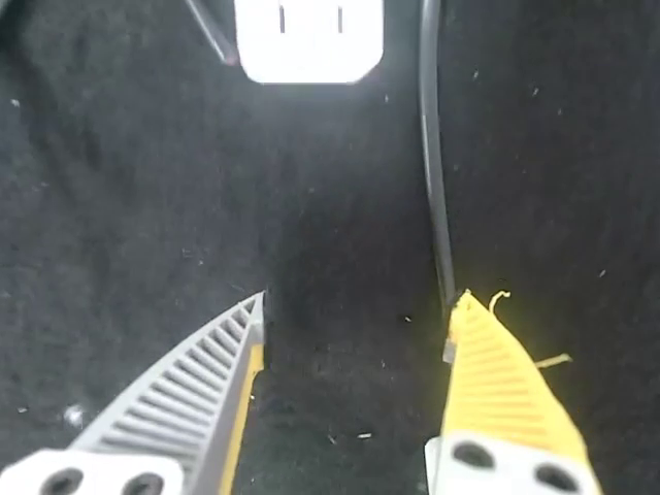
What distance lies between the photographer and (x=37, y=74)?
0.383ft

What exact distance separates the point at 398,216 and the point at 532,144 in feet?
0.135

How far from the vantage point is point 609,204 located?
0.135 meters

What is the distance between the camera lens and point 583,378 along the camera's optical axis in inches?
5.79

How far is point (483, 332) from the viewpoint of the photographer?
0.358ft

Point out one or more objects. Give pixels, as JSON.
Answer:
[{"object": "black cable", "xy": [433, 166]}]

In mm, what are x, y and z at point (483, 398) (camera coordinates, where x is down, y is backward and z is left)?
(30, -89, -31)

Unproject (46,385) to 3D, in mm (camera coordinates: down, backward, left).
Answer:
(41, -135, 78)

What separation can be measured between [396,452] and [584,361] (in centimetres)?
6.5

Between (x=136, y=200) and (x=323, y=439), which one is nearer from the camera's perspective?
(x=136, y=200)

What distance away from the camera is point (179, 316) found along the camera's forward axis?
13.3 cm

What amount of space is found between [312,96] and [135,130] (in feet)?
0.153

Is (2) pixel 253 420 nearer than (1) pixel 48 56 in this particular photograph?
No

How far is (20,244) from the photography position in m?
0.126

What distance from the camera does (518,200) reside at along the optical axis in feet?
0.435

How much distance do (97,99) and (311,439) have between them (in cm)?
11.4

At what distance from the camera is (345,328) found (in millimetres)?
138

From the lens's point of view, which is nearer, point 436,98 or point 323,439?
point 436,98
